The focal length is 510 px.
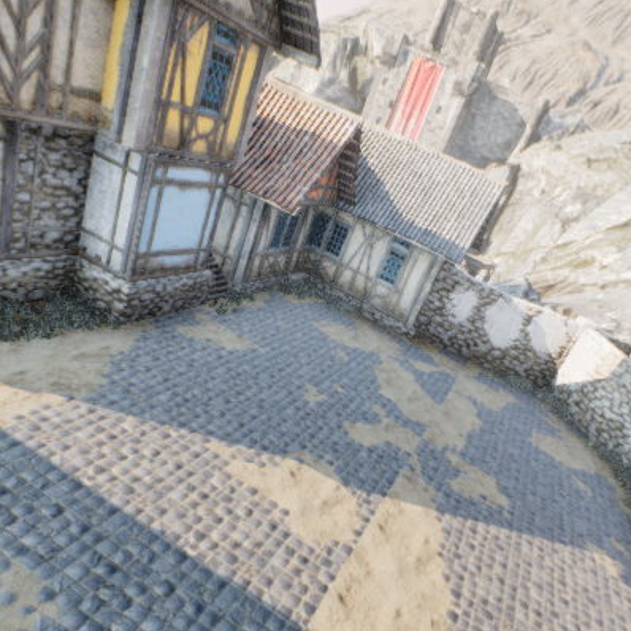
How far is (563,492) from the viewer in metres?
12.7

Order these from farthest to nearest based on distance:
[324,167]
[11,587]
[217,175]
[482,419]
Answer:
1. [324,167]
2. [482,419]
3. [217,175]
4. [11,587]

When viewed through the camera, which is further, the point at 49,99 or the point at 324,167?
the point at 324,167

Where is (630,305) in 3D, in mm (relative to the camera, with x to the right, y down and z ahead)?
(14957, -429, 23177)

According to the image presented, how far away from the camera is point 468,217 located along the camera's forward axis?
18.9m

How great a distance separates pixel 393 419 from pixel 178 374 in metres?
5.58

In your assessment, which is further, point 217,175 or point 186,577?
point 217,175

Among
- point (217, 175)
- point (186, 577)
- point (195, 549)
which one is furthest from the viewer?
point (217, 175)

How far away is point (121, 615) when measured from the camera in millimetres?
6041

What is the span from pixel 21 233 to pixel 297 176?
25.1 ft

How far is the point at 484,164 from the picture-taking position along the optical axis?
51.1 m

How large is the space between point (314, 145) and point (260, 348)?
21.9 ft

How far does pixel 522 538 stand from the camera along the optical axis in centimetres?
1018

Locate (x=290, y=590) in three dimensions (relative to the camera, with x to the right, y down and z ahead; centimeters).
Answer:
(-36, 411, 713)

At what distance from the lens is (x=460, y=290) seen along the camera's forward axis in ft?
63.1

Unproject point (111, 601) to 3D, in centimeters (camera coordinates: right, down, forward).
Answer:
(-255, 362, 618)

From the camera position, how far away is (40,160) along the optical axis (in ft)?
37.5

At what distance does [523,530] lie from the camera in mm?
10465

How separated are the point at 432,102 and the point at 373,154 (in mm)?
33293

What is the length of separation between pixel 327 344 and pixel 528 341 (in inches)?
336

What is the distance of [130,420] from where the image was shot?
377 inches

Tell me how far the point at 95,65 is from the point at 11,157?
241 centimetres
